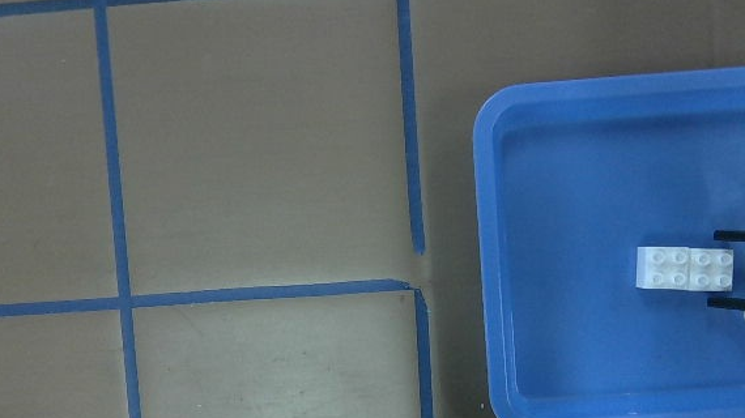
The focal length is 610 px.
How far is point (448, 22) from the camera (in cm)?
47.5
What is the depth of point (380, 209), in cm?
48.6
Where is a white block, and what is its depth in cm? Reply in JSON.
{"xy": [664, 268], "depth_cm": 46.2}
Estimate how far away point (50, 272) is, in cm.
49.8
